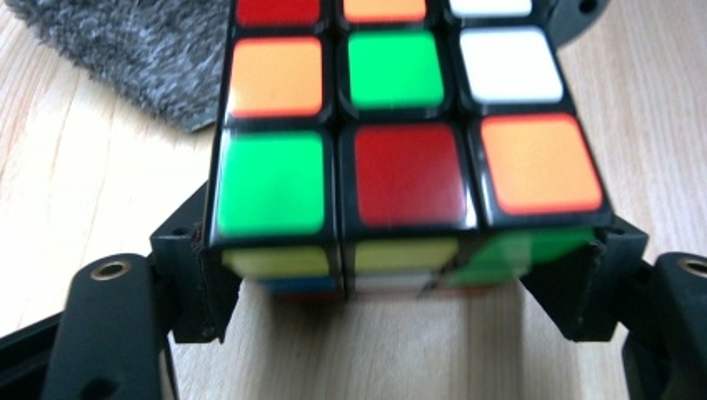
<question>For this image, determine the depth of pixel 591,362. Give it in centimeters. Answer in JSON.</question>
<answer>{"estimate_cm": 9.3}</answer>
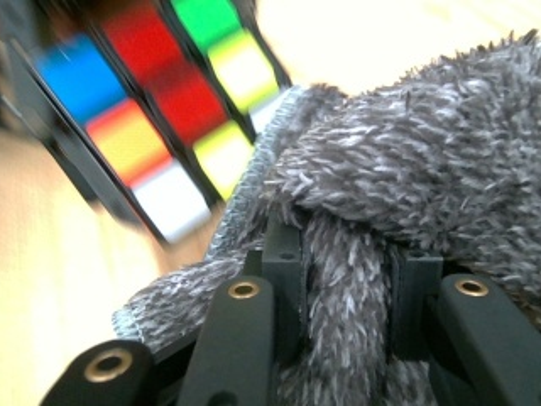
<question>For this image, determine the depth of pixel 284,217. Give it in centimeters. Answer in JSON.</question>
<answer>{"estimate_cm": 8.2}</answer>
